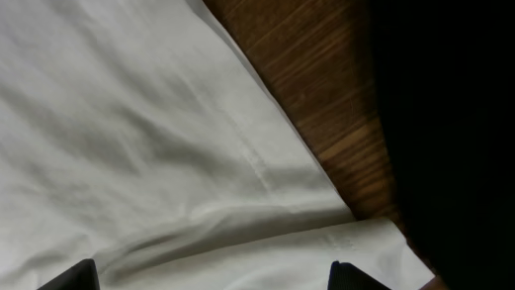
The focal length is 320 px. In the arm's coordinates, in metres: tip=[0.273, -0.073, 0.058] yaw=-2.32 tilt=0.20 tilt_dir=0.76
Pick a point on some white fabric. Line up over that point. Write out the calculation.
White fabric: pixel (106, 147)
Where the gripper would land: (249, 172)
Gap right in the picture ≈ -0.078 m
Gap up in the picture ≈ 0.006 m
Picture right, in the arm's axes = (cos(yaw), sin(yaw)) = (cos(-2.32), sin(-2.32)) = (-0.681, -0.732)
Picture up, in the arm's axes = (-sin(yaw), cos(yaw)) = (0.732, -0.681)
Move = gap right × picture right + gap up × picture up = -0.078 × (-0.681, -0.732) + 0.006 × (0.732, -0.681) = (0.058, 0.053) m
Target = tip + move = (0.273, -0.073) + (0.058, 0.053) = (0.331, -0.020) m
Distance to move = √(0.058² + 0.053²) = 0.079 m
Lined up already (within 0.02 m)? 0.079 ≥ 0.02, so no
